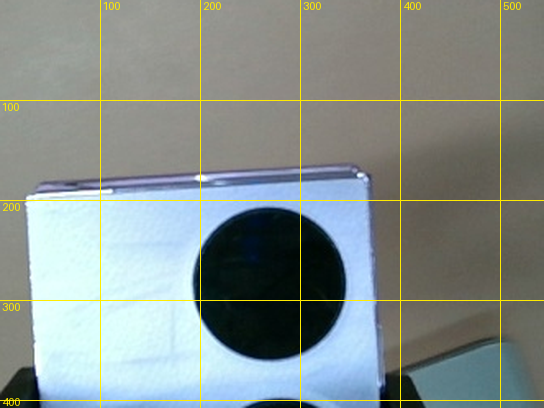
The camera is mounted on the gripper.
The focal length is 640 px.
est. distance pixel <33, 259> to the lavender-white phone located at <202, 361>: 4 cm
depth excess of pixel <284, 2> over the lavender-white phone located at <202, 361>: 26 cm
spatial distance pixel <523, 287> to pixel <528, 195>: 6 cm
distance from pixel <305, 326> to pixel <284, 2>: 30 cm
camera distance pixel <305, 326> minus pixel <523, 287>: -29 cm
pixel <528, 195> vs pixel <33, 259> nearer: pixel <33, 259>
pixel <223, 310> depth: 14 cm
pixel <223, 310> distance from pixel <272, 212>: 2 cm
